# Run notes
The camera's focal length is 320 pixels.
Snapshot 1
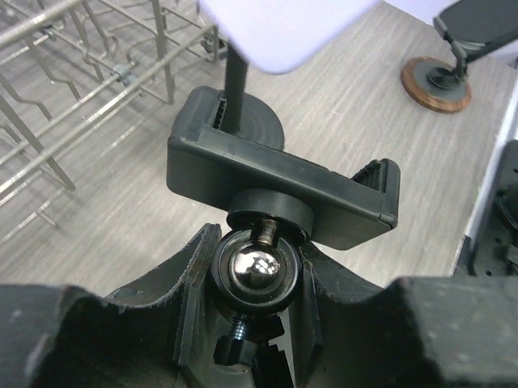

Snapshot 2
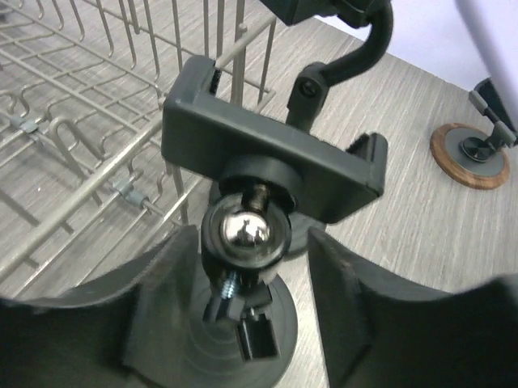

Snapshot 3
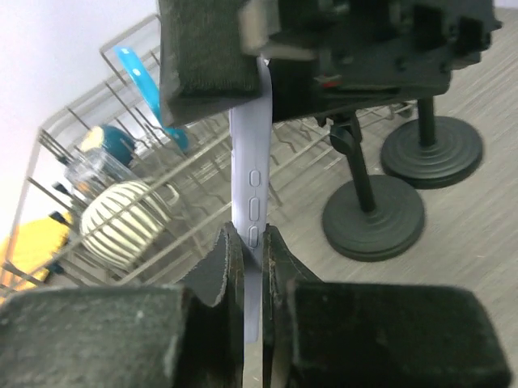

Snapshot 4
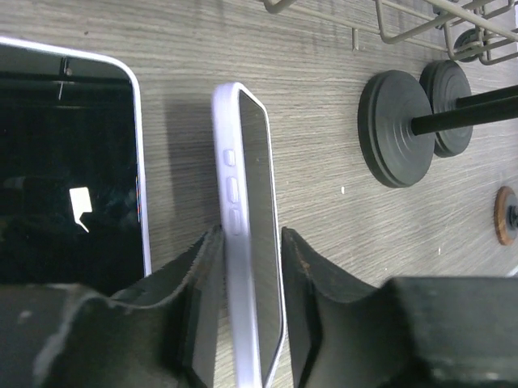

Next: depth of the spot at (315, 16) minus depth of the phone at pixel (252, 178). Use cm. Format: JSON {"result_cm": 9.5}
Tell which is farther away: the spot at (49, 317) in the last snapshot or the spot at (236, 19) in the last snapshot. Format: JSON {"result": "spot at (236, 19) in the last snapshot"}
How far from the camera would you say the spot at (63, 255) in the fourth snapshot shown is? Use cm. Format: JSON {"result_cm": 13.5}
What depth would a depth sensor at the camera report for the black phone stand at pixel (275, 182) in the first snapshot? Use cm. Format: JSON {"result_cm": 8.8}
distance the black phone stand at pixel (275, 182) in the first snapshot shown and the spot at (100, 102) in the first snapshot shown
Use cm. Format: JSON {"result_cm": 29.9}
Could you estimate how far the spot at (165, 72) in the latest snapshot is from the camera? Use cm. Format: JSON {"result_cm": 17.3}
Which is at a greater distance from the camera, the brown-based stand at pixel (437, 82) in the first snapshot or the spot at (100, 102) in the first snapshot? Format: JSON {"result": "brown-based stand at pixel (437, 82) in the first snapshot"}
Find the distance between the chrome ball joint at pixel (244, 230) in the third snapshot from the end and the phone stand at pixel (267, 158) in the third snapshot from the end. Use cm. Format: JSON {"result_cm": 2.3}
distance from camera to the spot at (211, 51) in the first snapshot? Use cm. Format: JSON {"result_cm": 35.7}
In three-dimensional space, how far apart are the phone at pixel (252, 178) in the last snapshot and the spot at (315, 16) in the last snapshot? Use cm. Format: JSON {"result_cm": 16.9}
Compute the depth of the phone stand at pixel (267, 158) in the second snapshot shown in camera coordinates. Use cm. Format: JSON {"result_cm": 9.6}
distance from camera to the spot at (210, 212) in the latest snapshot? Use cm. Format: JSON {"result_cm": 18.8}
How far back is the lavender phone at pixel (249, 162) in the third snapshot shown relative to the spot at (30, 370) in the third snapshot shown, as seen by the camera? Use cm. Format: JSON {"result_cm": 9.1}
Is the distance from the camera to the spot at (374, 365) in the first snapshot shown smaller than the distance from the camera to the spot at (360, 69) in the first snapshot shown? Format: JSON {"result": true}
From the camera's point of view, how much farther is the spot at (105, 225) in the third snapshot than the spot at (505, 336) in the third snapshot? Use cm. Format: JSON {"result_cm": 9.0}
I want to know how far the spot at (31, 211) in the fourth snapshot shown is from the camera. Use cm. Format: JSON {"result_cm": 12.9}
